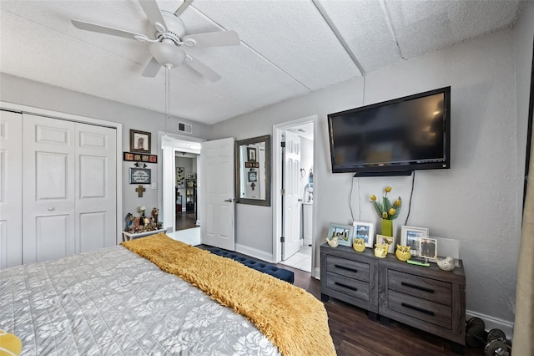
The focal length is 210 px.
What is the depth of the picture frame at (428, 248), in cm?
186.1
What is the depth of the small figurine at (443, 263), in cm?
166.7
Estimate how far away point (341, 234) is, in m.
2.35
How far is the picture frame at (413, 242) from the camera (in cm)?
196.9
